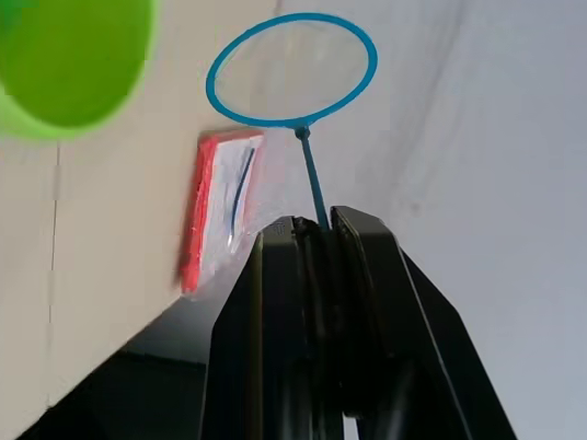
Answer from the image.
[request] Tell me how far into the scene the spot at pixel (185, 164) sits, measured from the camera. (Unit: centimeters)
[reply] 47.3 cm
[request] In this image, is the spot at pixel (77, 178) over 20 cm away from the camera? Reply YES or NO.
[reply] YES
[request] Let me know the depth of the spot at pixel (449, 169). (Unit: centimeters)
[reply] 66.5 cm
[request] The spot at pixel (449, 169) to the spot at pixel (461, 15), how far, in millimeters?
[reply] 217 mm
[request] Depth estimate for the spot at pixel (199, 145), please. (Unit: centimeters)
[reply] 48.1 cm
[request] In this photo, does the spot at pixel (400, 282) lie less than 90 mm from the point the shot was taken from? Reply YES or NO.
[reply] YES
